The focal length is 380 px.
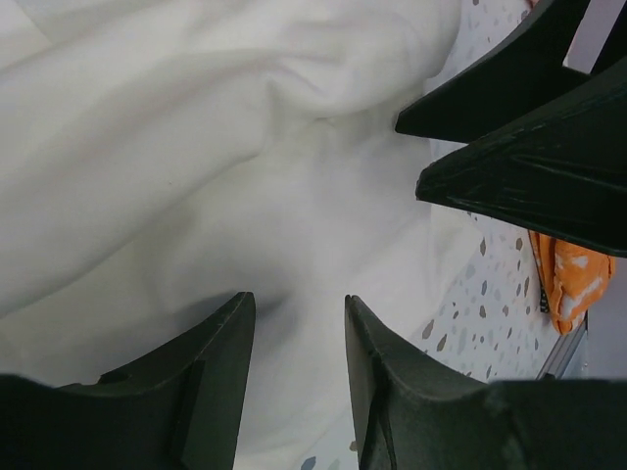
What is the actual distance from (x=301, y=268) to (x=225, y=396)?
8.6 centimetres

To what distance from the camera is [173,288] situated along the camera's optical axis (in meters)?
0.139

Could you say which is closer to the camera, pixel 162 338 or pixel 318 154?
pixel 162 338

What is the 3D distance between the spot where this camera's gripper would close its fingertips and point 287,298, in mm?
27

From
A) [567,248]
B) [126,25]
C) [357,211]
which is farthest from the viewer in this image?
[567,248]

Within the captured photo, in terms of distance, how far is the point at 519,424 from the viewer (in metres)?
0.031

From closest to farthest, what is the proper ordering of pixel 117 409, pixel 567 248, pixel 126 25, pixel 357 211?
1. pixel 117 409
2. pixel 126 25
3. pixel 357 211
4. pixel 567 248

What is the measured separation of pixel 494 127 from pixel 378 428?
20.5cm

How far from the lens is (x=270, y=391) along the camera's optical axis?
0.558ft

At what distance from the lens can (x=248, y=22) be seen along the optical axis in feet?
0.492

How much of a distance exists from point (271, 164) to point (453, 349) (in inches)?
11.08

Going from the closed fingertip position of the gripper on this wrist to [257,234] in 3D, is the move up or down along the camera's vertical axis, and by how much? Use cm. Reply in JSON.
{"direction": "up", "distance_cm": 2.6}

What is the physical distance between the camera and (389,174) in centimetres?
22.7

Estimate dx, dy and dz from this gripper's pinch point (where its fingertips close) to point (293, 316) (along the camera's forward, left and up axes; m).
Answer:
(0.029, 0.004, -0.012)

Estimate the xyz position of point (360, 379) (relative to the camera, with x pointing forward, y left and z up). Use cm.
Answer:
(9.8, -1.0, -3.6)

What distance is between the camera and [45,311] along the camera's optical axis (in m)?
0.118

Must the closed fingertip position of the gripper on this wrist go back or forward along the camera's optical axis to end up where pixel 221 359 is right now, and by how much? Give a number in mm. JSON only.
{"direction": "back", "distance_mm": 56}

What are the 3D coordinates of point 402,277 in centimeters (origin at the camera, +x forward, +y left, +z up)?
(23.4, -5.0, -2.4)

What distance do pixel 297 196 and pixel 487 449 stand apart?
0.147 metres

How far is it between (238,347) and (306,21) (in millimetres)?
132

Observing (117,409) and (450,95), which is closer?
(117,409)

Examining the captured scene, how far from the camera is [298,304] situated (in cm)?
17.8

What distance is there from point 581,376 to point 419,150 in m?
0.727

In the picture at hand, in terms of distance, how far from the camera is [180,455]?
6.5cm

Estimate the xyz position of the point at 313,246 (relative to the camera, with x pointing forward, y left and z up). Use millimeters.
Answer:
(183, 3, -4)

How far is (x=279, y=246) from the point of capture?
0.551ft
